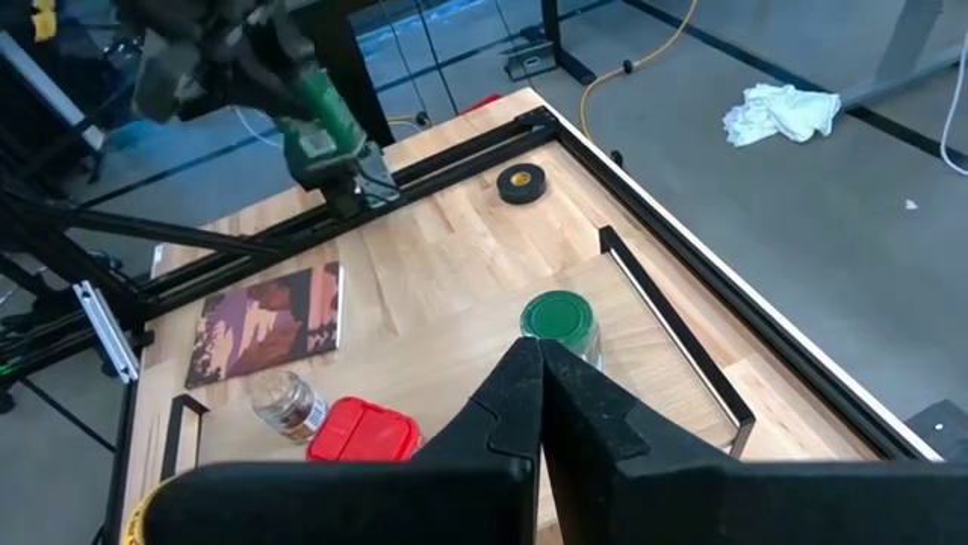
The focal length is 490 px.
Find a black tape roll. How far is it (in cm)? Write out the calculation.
Pixel: (522, 183)
Edges: (498, 183), (545, 183)
Span in the image = 545 - 498 = 47 px
True span ≈ 7.4 cm
Depth = focal length * true span / span in the image = 490 * 7.4 / 47 = 77.1 cm
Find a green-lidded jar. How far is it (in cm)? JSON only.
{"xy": [555, 317], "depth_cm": 29.8}
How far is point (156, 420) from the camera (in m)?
0.626
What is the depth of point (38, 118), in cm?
249.5
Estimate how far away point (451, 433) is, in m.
0.064
